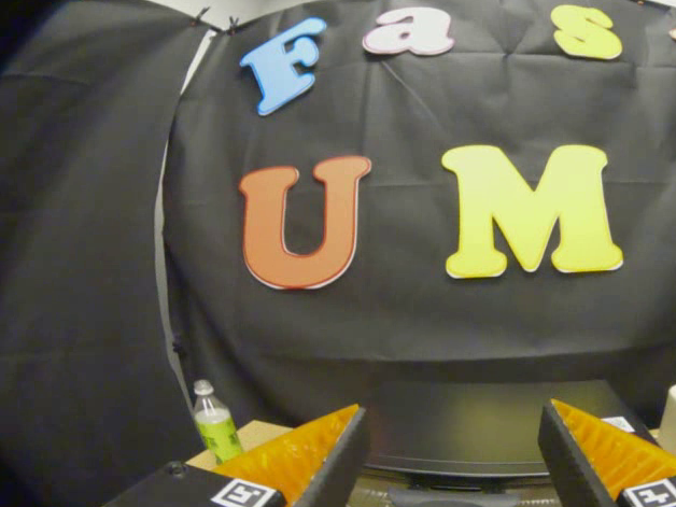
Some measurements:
(1) Find the depth of the green label seen at (215, 434). (Unit: mm)
Solution: about 466 millimeters
(2) Need the closer of point (560, 364) and point (563, 449) to the camera.
Solution: point (563, 449)
(3) what is the distance from camera to point (311, 324) minus the distance to point (566, 375)
(Unit: mm)
Solution: about 233 millimeters
